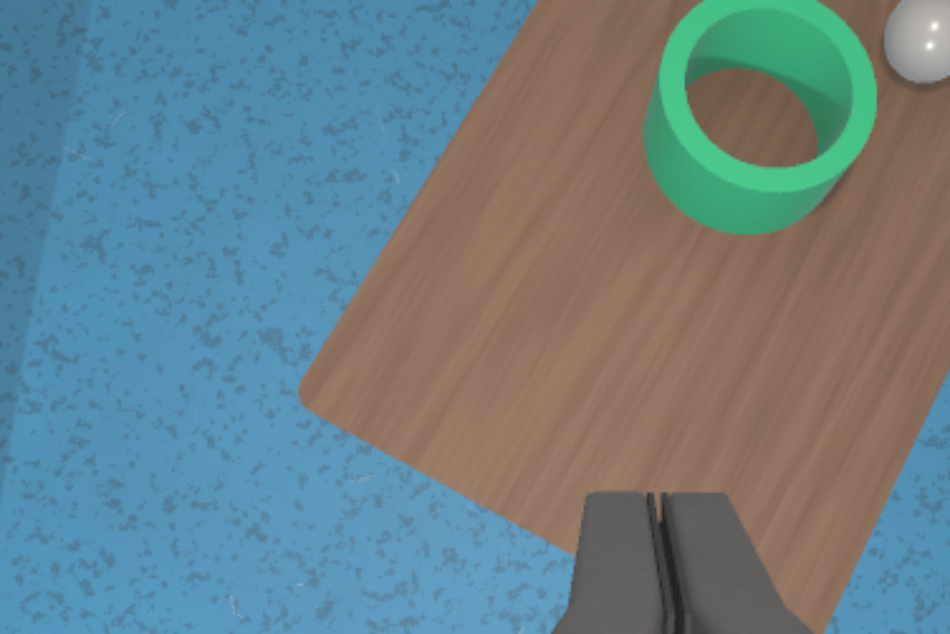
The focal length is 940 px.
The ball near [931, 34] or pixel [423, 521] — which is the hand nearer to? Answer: Pixel [423, 521]
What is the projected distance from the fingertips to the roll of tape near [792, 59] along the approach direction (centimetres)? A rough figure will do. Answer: 37 cm
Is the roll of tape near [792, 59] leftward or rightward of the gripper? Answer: Right
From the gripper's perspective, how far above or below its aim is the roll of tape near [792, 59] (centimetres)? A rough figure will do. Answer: 8 cm up
